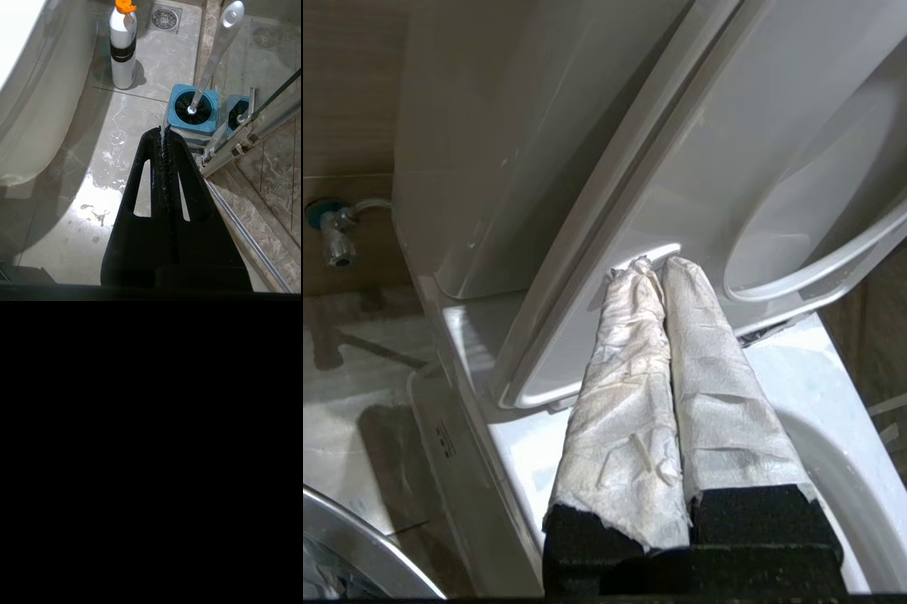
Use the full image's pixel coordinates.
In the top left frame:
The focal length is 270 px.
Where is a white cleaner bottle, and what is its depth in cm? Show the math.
Location: (123, 46)
Opposite edges: (110, 44), (136, 44)
Apparent size = 136 - 110 = 26 px
Physical size ≈ 5.9 cm
Depth = focal length · physical size / apparent size = 270 · 5.9 / 26 = 61.3 cm
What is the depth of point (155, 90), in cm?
76.6
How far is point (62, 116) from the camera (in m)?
0.680
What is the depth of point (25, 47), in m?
0.328
